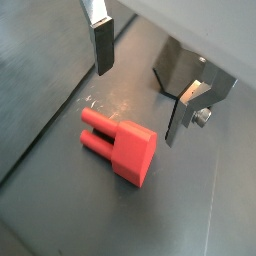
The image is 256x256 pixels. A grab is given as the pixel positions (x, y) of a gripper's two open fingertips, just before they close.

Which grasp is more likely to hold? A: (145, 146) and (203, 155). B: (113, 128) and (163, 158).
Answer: B

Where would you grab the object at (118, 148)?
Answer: [[105, 147], [163, 153]]

